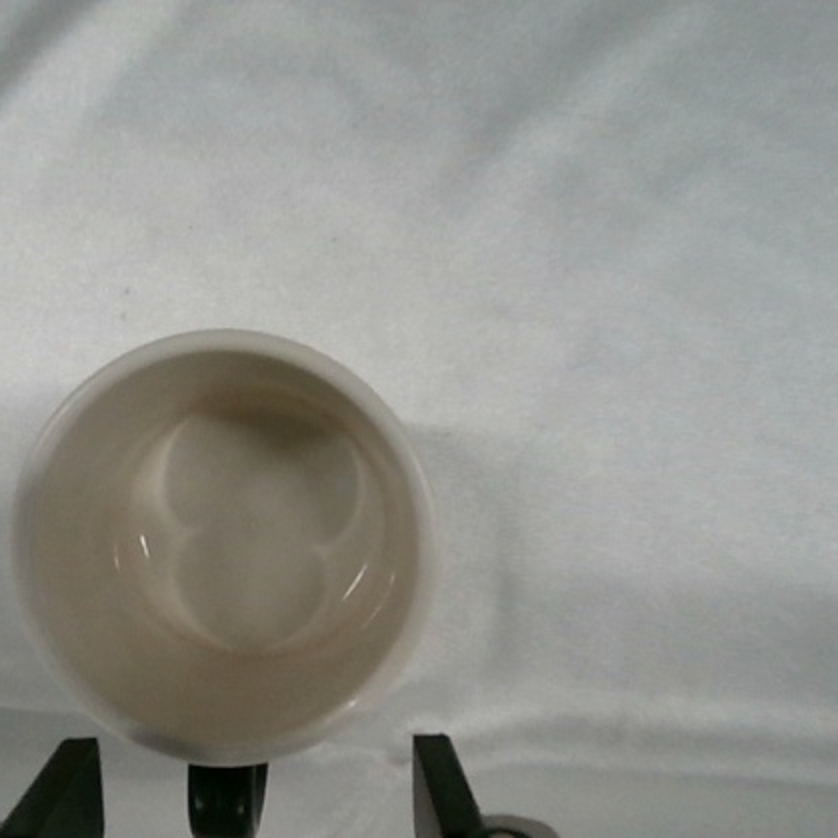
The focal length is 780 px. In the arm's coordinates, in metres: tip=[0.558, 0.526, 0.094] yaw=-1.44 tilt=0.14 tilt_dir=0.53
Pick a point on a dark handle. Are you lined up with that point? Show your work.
Dark handle: at (227, 795)
Going straight down, the gripper lands at: (264, 745)
Gap right in the image ≈ -0.009 m
Gap up in the image ≈ -0.014 m
Image right, in the arm's axes = (cos(yaw), sin(yaw)) = (cos(-1.44), sin(-1.44)) = (0.130, -0.991)
Image up, in the arm's axes = (-sin(yaw), cos(yaw)) = (0.991, 0.130)
Move = gap right × image right + gap up × image up = -0.009 × (0.130, -0.991) + (-0.014) × (0.991, 0.130) = (-0.015, 0.007) m
Goal = tip + move = (0.558, 0.526) + (-0.015, 0.007) = (0.543, 0.533) m
Distance to move = √((-0.015)² + 0.007²) = 0.017 m
Lined up (within 0.02 m)? 0.017 < 0.02, so yes
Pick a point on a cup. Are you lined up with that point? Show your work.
Cup: at (227, 551)
Going straight down, the gripper lands at: (264, 745)
Gap right in the image ≈ -0.018 m
Gap up in the image ≈ 0.040 m
Image right, in the arm's axes = (cos(yaw), sin(yaw)) = (cos(-1.44), sin(-1.44)) = (0.130, -0.991)
Image up, in the arm's axes = (-sin(yaw), cos(yaw)) = (0.991, 0.130)
Move = gap right × image right + gap up × image up = -0.018 × (0.130, -0.991) + 0.040 × (0.991, 0.130) = (0.037, 0.023) m
Goal = tip + move = (0.558, 0.526) + (0.037, 0.023) = (0.595, 0.549) m
Distance to move = √(0.037² + 0.023²) = 0.044 m
Lined up (within 0.02 m)? 0.044 ≥ 0.02, so no
